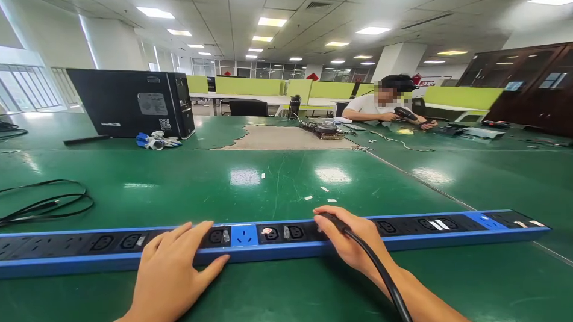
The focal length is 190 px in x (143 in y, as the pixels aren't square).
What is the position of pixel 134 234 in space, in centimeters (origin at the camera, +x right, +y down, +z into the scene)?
(-24.0, 15.6, 27.4)

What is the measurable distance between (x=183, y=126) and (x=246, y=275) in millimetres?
804

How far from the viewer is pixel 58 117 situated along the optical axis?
3.86 m

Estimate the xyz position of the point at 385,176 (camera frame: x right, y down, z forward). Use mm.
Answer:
(322, 67, 690)

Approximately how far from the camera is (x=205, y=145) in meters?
0.81

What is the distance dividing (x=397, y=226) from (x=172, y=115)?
90.3 centimetres

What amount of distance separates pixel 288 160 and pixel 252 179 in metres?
0.22

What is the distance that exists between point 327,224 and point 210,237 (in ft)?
0.60

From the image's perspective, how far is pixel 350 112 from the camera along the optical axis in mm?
1619

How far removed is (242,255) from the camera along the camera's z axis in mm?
289

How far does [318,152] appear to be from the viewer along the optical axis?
2.757ft

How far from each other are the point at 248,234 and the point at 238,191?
7.53 inches

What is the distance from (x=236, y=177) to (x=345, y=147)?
0.60 meters

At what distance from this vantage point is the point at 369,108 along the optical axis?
5.781 feet

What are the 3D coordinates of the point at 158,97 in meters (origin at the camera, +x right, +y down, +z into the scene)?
(-0.539, -0.359, 0.716)

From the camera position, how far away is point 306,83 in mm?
2840

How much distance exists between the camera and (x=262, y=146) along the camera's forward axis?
33.71 inches

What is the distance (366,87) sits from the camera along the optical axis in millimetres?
4662
